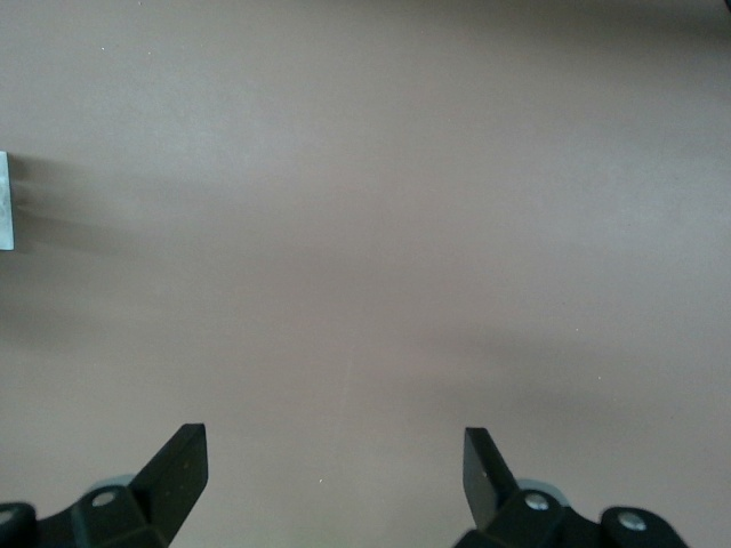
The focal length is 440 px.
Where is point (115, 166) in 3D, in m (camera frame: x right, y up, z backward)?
(-0.333, 0.145, -0.578)

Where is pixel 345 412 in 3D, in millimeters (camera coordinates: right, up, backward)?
(-33, -196, -631)

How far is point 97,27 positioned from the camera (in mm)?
554

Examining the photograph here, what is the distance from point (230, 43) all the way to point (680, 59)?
0.579m

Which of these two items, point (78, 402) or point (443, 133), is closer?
point (443, 133)

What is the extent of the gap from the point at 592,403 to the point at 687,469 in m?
0.182

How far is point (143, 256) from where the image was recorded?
0.596 meters

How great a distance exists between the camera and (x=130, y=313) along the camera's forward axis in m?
0.607

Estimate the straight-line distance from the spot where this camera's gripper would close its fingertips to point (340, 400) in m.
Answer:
0.479

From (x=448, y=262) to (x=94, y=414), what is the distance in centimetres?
54.8

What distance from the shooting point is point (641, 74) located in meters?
0.568

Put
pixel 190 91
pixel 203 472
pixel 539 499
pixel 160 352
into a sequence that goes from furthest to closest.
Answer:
pixel 160 352, pixel 190 91, pixel 203 472, pixel 539 499

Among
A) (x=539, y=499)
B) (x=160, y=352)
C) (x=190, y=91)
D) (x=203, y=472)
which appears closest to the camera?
(x=539, y=499)

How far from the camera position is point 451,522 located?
657mm

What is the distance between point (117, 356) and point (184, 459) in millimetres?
571

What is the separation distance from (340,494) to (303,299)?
0.977ft

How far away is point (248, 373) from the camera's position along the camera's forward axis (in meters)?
0.621

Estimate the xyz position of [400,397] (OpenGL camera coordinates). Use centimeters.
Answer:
(4.5, -17.4, -62.8)

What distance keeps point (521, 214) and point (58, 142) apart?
0.619m

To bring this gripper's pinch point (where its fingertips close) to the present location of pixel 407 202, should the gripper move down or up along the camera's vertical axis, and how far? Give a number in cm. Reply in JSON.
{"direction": "up", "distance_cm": 15.7}

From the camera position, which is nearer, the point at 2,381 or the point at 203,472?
the point at 203,472

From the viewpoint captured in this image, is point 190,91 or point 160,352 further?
point 160,352

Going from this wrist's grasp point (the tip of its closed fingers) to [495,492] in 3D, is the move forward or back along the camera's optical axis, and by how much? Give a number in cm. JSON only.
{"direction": "back", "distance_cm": 5.0}

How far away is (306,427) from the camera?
0.633 meters

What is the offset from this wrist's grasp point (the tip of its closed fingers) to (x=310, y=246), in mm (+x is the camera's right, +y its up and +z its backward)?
(-68, 100, -432)

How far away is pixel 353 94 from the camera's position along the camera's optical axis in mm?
568

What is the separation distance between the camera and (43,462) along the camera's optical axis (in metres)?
0.637
